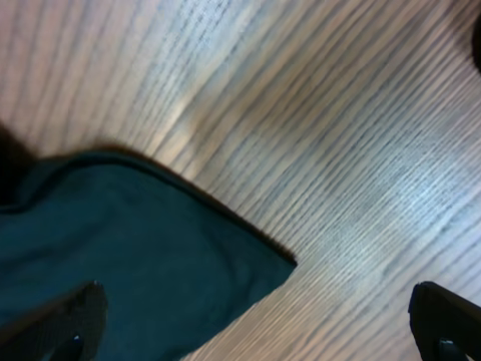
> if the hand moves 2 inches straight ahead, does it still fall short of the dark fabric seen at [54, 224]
Yes
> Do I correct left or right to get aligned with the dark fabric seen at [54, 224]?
I'd say left.
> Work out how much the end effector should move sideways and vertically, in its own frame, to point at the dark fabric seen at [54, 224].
Shift 5.4 inches to the left and 1.8 inches down.
